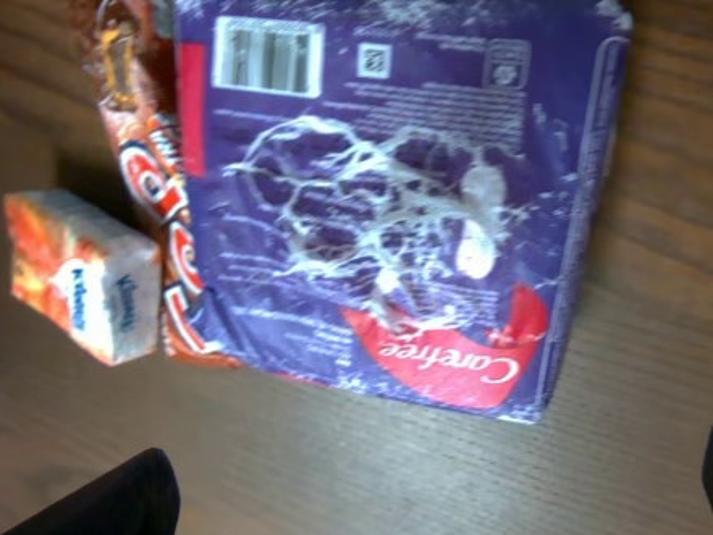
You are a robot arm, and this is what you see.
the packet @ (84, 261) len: 8 cm
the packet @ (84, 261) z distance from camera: 20 cm
